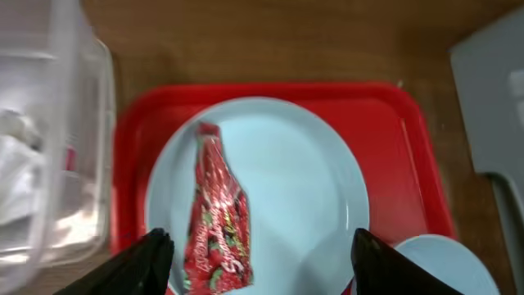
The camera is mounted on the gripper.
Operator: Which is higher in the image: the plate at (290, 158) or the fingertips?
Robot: The plate at (290, 158)
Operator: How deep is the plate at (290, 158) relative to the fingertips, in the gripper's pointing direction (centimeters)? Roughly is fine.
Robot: 15 cm
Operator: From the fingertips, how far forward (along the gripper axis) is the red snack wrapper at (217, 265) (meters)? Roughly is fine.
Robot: 0.08 m
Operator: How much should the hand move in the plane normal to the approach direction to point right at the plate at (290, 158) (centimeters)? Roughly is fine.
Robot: Right: 3 cm, down: 5 cm
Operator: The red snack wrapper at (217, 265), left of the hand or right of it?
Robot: Left
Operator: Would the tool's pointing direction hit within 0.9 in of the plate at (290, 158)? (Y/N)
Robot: N
